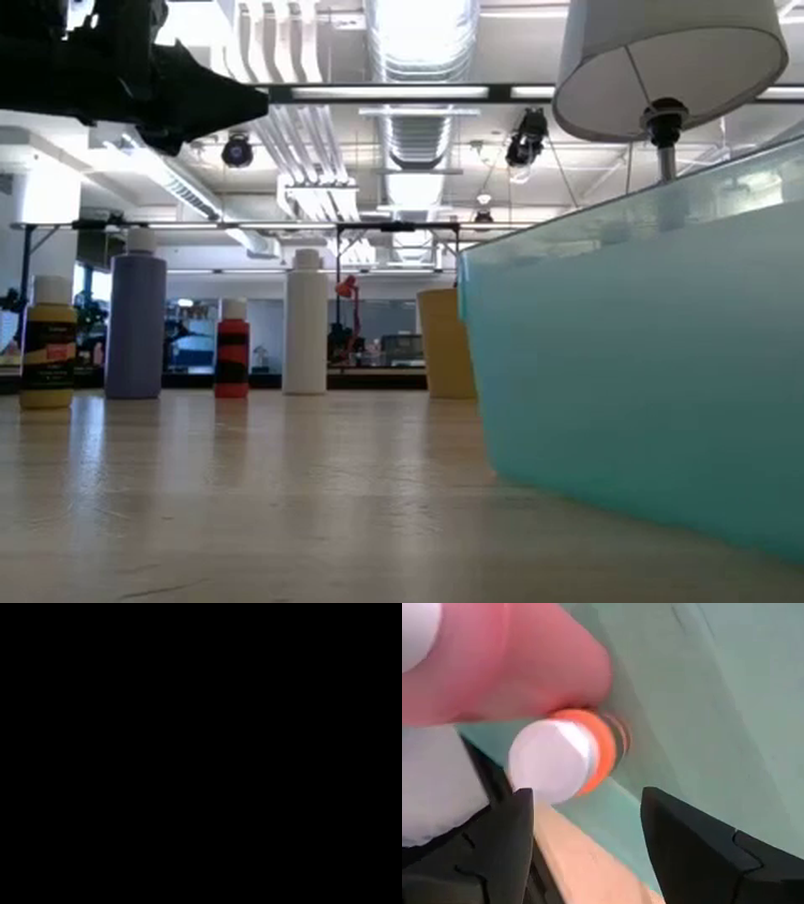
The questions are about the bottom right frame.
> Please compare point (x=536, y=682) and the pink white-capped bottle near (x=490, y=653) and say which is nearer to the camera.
pink white-capped bottle near (x=490, y=653)
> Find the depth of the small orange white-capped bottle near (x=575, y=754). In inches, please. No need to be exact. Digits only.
4
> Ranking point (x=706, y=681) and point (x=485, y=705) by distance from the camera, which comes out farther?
point (x=706, y=681)
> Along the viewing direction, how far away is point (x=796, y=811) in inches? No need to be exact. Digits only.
8
